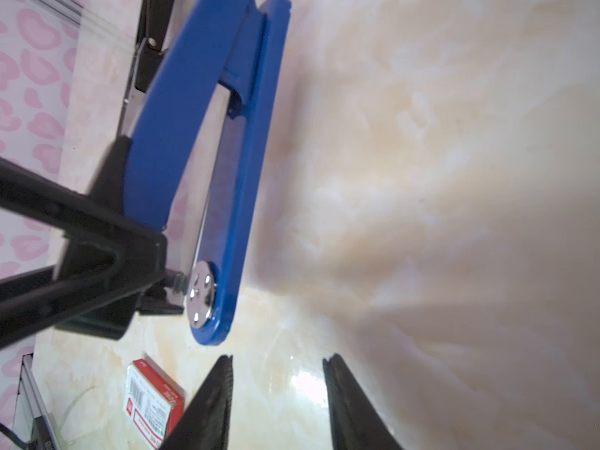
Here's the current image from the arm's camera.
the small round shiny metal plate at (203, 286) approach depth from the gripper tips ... 2.7 cm
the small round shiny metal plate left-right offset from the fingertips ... Left 3.2 cm
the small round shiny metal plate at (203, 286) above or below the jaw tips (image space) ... Above
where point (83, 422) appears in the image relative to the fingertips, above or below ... Below
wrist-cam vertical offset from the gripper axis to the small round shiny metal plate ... Up 1.5 cm
